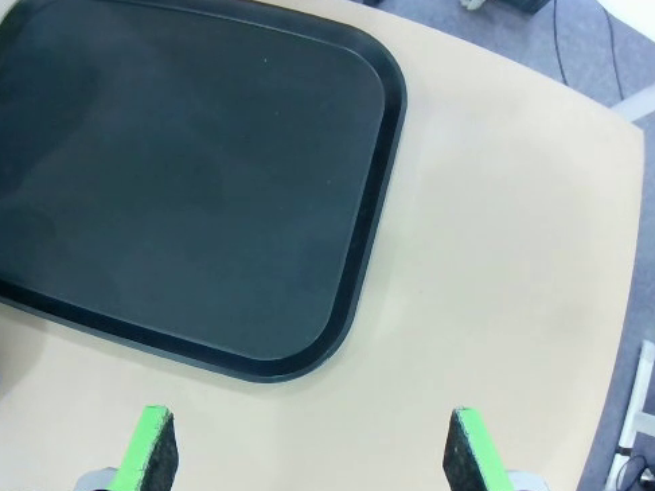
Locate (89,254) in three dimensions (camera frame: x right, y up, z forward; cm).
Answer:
(-16.8, -0.5, 31.5)

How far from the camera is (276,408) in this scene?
323 millimetres

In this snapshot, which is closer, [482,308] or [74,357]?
[74,357]

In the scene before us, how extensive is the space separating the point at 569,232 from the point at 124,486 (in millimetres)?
372

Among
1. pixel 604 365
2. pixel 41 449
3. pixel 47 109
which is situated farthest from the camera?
pixel 604 365

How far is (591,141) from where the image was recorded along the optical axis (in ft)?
1.241

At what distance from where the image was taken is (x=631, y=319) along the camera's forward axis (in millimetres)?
1322

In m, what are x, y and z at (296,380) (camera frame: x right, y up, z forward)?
(-0.021, -0.093, 0.327)

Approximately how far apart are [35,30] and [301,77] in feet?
0.761

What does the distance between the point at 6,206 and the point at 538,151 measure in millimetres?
423

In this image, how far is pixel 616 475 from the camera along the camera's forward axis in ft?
4.054

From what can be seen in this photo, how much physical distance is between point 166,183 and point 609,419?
150.8cm

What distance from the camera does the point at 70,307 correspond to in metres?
0.308

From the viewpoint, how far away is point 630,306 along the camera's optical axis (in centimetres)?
132.5

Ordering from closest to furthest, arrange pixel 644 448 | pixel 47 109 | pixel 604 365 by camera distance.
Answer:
pixel 47 109
pixel 604 365
pixel 644 448

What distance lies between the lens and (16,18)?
0.321 meters

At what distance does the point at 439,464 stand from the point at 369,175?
221 millimetres

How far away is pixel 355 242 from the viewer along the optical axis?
33.4 centimetres

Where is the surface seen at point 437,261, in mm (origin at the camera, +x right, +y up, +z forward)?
(81, -11, 348)

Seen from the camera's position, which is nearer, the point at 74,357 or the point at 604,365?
the point at 74,357

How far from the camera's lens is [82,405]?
0.306 metres

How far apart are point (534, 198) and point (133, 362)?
328 mm
